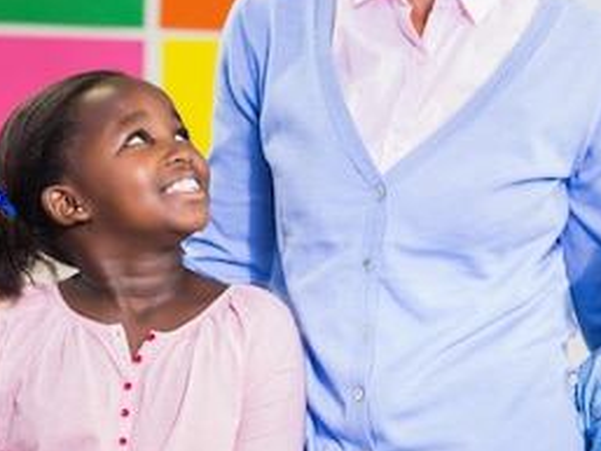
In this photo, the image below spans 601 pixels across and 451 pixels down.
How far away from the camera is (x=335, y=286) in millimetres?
1440

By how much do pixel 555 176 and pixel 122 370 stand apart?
483 mm

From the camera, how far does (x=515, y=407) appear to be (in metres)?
1.44

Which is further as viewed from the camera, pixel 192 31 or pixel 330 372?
pixel 192 31

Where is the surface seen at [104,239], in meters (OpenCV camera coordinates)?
(-0.21, 0.01, 1.56)

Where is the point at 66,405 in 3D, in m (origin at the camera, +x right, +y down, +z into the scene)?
(-0.23, 0.18, 1.49)

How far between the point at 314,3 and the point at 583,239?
0.38m

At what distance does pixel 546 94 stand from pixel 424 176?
152 mm

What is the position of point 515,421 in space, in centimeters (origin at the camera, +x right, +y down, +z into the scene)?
(21, 19, 144)

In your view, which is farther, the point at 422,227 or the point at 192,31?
the point at 192,31

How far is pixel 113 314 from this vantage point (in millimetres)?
1550

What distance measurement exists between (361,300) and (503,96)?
0.25 m

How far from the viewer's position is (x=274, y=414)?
4.76ft

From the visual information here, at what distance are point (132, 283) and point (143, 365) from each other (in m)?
0.10

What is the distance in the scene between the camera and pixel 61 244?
1595 millimetres

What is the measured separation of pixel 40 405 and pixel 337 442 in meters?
0.30

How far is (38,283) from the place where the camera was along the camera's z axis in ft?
5.37

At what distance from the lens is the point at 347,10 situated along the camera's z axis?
1.52 metres

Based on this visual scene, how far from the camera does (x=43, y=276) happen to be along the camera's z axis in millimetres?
2127

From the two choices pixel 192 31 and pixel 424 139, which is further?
pixel 192 31

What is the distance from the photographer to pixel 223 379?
1479 mm
